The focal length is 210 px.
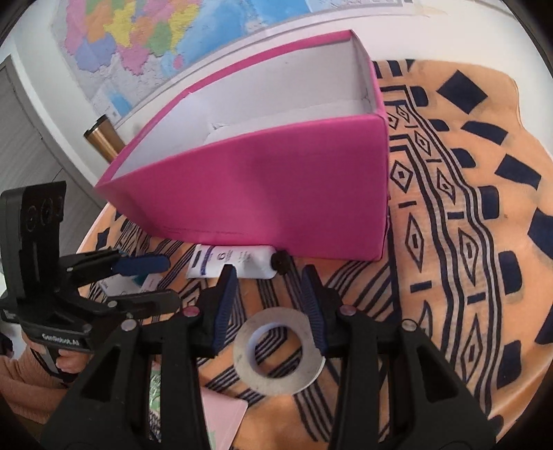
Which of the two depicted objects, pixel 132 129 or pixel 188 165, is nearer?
pixel 188 165

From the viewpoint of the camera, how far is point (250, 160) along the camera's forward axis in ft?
0.28

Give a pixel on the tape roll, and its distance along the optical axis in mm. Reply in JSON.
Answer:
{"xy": [278, 353], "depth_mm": 115}

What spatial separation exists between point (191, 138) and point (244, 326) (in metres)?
0.32

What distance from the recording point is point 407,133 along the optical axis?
0.19 meters

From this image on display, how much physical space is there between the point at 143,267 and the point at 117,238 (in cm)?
19.9

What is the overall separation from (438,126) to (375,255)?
0.637 ft

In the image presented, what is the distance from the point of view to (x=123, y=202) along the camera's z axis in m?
0.18

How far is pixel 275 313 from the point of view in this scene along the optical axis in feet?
0.41

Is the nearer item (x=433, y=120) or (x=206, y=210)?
(x=206, y=210)

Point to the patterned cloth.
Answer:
[467, 215]

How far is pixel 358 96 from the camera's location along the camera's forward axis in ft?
0.80

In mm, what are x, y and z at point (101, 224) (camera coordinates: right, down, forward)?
(-397, 17, 394)

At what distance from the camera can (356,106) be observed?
23.9cm

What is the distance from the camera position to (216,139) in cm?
34.4

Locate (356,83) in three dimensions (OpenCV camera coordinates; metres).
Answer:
(0.119, -0.180, 0.229)

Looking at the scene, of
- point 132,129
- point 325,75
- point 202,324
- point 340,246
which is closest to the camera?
point 202,324

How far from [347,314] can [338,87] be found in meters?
0.28

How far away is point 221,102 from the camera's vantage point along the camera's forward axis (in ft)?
1.05
